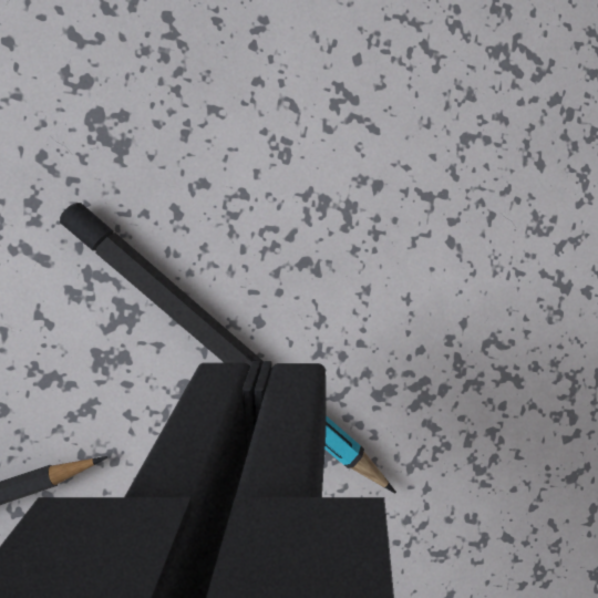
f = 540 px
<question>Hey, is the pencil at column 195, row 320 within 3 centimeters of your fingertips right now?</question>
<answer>no</answer>
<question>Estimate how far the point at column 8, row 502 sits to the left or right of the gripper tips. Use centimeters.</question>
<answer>left by 9.0 centimeters</answer>
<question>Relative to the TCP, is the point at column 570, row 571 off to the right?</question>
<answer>yes</answer>
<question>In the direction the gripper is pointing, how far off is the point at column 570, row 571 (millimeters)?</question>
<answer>47 millimeters</answer>
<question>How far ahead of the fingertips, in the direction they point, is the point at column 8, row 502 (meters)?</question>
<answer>0.026 meters</answer>
